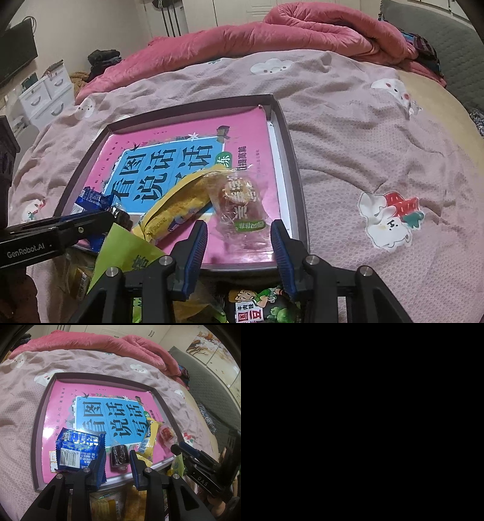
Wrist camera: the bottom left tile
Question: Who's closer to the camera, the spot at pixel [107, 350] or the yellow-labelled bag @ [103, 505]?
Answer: The nearer one is the yellow-labelled bag @ [103, 505].

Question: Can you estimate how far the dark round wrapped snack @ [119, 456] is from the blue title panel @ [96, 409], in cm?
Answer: Just about 10.3 cm.

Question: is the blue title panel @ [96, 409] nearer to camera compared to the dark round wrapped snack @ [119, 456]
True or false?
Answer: False.

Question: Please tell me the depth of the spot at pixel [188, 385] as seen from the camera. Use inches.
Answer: Approximately 42.1 in.

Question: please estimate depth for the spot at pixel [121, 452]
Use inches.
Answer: Roughly 4.9 in.

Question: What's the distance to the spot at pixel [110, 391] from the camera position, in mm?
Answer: About 220 mm.

